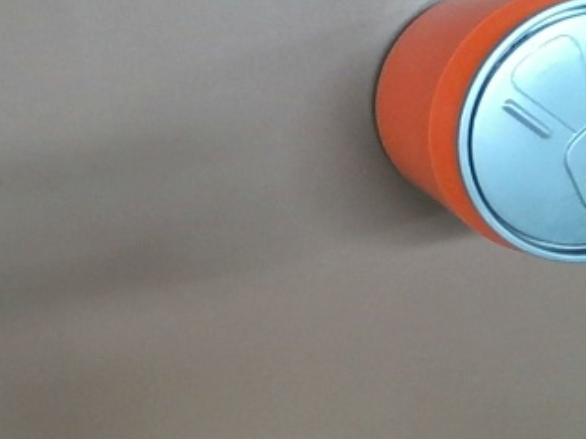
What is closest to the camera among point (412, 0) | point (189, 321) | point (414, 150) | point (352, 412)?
point (414, 150)

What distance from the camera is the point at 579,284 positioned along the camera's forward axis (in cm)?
70.1

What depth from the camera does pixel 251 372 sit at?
69.6 cm

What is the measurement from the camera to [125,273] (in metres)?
0.66

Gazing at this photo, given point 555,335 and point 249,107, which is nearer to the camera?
point 249,107

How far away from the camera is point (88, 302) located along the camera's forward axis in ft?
2.17

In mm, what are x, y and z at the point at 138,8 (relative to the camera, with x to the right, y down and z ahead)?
(-132, -180, 590)

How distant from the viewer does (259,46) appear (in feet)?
2.00

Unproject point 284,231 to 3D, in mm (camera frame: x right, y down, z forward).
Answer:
(-9, 11, 659)

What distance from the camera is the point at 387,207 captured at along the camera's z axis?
0.66m

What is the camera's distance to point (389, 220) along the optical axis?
2.183 ft

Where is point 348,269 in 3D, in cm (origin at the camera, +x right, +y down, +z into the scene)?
(5.1, 4.7, 67.5)

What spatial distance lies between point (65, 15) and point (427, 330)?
1.452ft

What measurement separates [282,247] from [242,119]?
0.12m

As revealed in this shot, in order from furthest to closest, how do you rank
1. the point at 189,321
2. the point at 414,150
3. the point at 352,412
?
the point at 352,412
the point at 189,321
the point at 414,150

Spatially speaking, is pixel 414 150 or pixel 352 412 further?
pixel 352 412

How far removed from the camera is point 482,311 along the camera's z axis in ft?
2.30

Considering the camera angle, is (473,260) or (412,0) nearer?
(412,0)

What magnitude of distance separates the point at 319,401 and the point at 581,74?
1.341 ft

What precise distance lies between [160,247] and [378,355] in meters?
0.24

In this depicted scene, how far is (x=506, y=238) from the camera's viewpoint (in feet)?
1.52

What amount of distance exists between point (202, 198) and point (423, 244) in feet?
0.69

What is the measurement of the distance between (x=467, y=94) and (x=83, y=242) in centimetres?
37.5
